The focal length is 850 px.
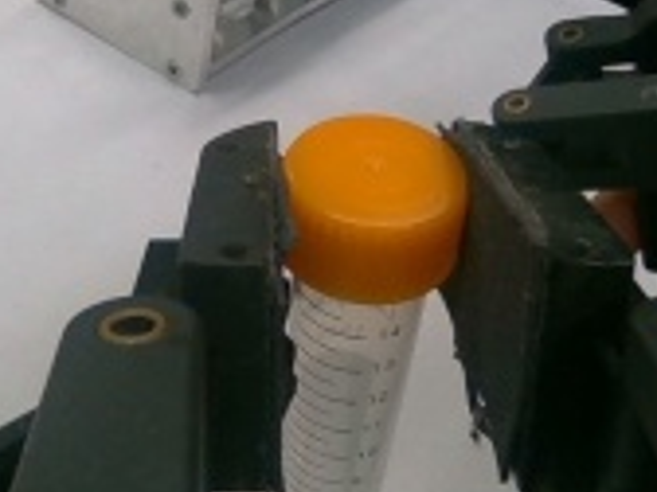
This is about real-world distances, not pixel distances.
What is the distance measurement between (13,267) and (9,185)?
41 mm

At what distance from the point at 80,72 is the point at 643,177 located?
0.26m

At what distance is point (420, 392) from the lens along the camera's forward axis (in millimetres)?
277

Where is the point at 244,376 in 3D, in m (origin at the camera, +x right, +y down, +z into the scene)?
(-0.008, 0.012, 0.078)

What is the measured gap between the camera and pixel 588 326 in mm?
71

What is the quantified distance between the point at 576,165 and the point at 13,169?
0.22 metres

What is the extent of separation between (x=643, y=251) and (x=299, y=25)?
0.892 feet

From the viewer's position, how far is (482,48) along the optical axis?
0.43m

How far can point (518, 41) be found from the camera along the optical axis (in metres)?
0.45

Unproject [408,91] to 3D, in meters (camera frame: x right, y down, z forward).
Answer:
(0.037, -0.072, 0.394)

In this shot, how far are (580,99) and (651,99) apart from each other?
0.01m

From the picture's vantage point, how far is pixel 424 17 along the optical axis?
0.44 m

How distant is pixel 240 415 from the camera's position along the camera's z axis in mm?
79

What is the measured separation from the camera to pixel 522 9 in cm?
47.1

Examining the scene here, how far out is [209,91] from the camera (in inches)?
14.31

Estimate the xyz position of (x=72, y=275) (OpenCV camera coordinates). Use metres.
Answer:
(-0.085, 0.010, 0.280)

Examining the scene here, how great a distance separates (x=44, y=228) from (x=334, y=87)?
6.03 inches

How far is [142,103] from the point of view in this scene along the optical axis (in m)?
0.35
